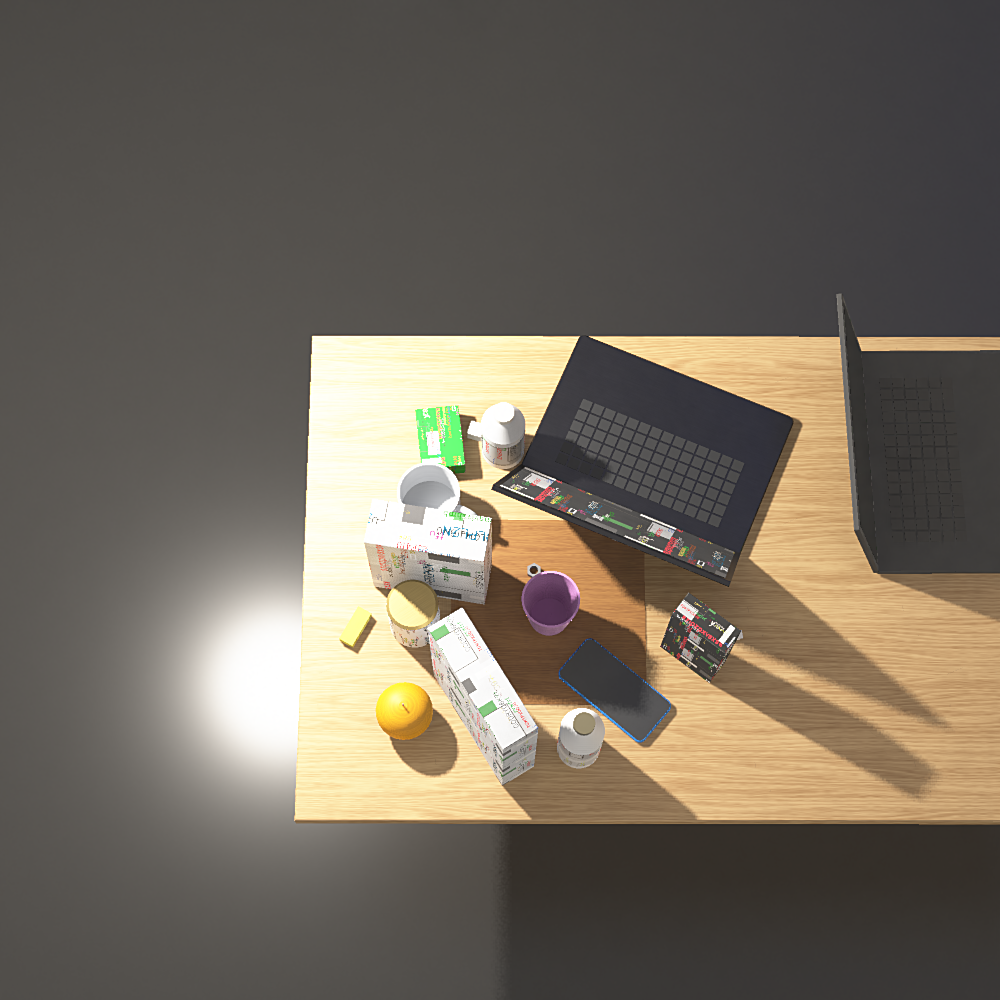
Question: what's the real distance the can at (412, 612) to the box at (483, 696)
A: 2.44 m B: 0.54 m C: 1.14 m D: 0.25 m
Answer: D

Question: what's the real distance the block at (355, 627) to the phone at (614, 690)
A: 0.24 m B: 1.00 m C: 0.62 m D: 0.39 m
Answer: D

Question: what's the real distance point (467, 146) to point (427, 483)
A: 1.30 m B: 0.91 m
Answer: A

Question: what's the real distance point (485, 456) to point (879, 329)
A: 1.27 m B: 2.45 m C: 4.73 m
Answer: A

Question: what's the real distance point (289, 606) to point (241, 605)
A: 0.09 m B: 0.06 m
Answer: A

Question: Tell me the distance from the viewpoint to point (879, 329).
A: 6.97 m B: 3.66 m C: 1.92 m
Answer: B

